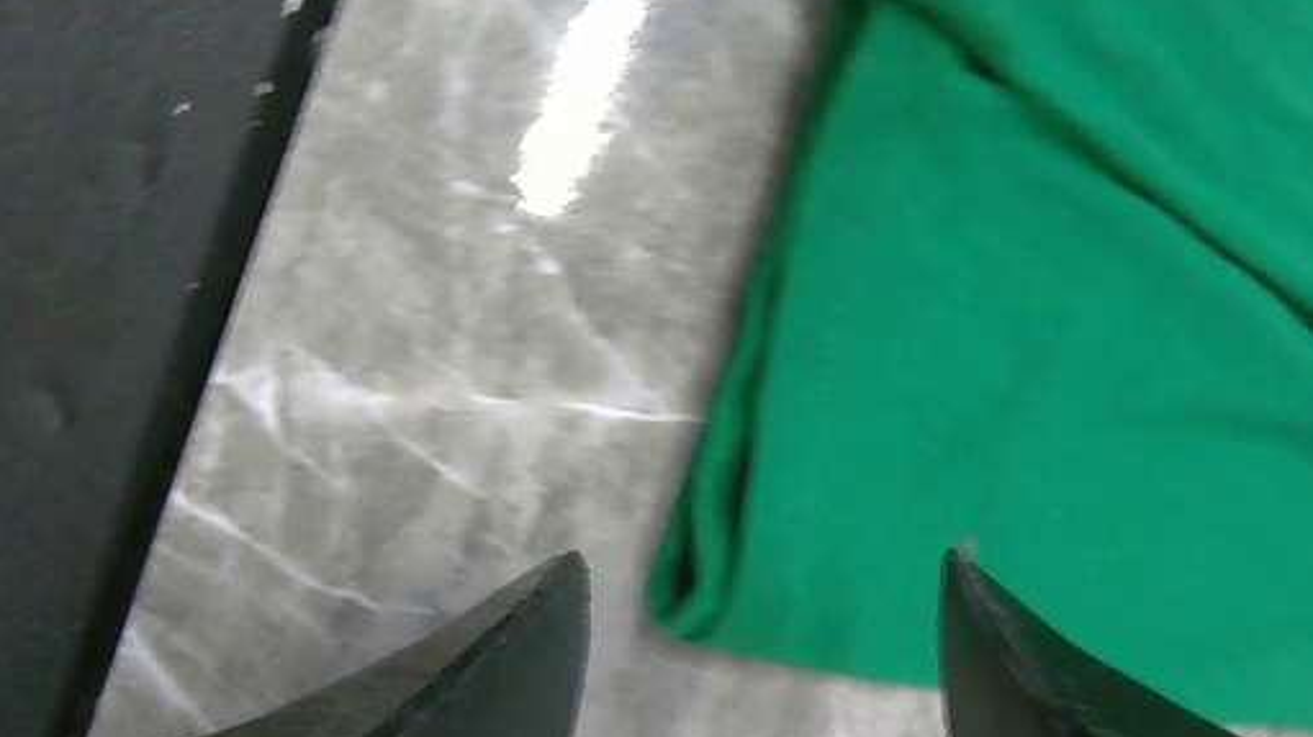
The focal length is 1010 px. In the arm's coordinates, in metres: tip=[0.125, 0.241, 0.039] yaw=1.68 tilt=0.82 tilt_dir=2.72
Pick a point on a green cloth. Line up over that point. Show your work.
Green cloth: pixel (1175, 281)
Spot straight below the gripper: (689, 538)
Offset right in the picture ≈ 0.116 m
Offset up in the picture ≈ 0.043 m
Picture right, in the arm's axes = (cos(yaw), sin(yaw)) = (cos(1.68), sin(1.68)) = (-0.109, 0.994)
Picture up, in the arm's axes = (-sin(yaw), cos(yaw)) = (-0.994, -0.109)
Move = offset right × picture right + offset up × picture up = 0.116 × (-0.109, 0.994) + 0.043 × (-0.994, -0.109) = (-0.055, 0.111) m
New position = tip + move = (0.125, 0.241) + (-0.055, 0.111) = (0.070, 0.352) m
Length of the move = √((-0.055)² + 0.111²) = 0.124 m
Lined up to begin with (within 0.02 m)? 0.124 ≥ 0.02, so no
